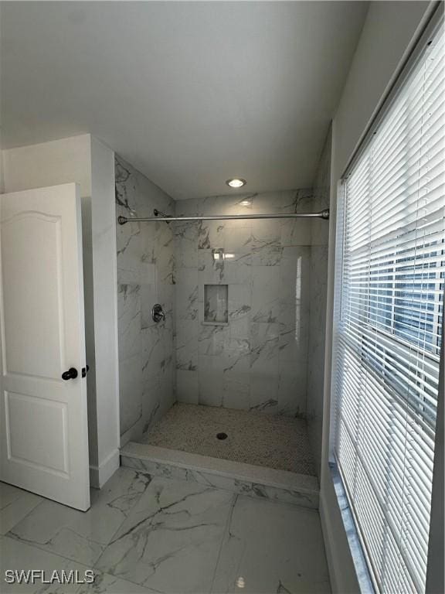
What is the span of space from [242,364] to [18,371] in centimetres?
197

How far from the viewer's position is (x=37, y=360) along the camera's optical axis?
1597 mm

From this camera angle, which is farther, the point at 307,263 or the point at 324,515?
the point at 307,263

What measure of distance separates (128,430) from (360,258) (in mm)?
2135

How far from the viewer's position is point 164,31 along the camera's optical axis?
3.03 ft

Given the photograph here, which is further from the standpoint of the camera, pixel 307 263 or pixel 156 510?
pixel 307 263

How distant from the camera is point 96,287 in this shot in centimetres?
168

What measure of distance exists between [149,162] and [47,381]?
1.79m

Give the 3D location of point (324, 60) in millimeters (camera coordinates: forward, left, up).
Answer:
(1041, -439, 1020)

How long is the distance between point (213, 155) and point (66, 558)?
2633mm

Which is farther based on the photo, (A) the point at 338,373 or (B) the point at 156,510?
(B) the point at 156,510

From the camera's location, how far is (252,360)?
2703mm

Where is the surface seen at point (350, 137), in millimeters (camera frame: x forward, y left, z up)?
(1087, -577, 720)

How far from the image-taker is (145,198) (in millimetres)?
2248

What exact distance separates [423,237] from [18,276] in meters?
2.11

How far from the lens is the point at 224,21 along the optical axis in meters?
0.88

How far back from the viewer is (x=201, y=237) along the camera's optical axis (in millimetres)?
2748

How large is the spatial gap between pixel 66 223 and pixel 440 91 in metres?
1.70

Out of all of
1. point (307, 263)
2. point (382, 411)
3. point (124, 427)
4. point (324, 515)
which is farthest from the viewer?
point (307, 263)

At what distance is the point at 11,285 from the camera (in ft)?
5.37

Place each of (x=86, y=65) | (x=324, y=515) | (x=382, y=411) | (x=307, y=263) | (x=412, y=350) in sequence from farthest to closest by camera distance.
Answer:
(x=307, y=263) > (x=324, y=515) > (x=86, y=65) > (x=382, y=411) > (x=412, y=350)

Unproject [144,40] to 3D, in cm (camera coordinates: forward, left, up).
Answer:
(96, 31, 102)

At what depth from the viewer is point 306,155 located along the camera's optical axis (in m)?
1.83
